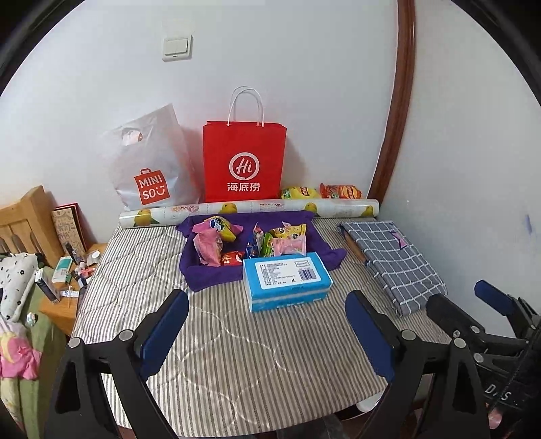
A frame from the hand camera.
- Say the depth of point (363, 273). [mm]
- approx. 477 mm
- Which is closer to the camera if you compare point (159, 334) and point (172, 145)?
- point (159, 334)
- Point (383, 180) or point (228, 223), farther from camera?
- point (383, 180)
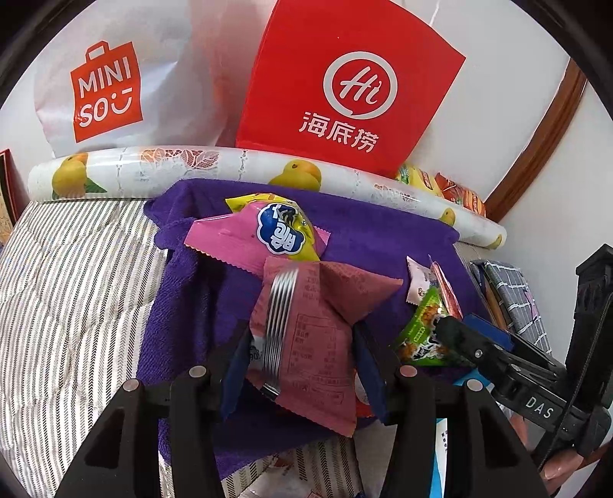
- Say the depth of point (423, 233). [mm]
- approx. 289 mm
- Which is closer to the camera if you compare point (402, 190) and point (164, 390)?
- point (164, 390)
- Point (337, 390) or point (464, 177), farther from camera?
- point (464, 177)
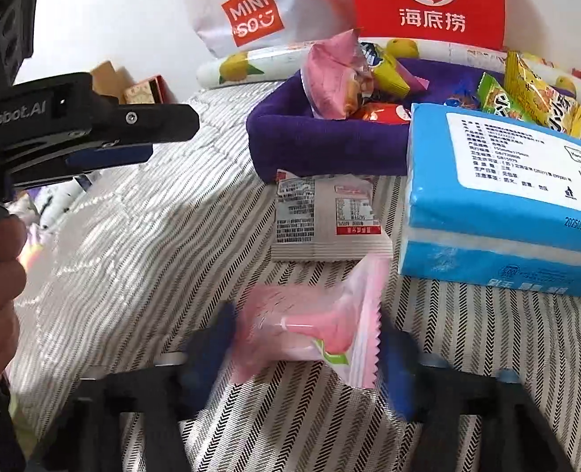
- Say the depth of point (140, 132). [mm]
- approx. 95 mm
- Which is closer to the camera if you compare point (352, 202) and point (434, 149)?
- point (434, 149)
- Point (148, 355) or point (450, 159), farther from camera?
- point (148, 355)
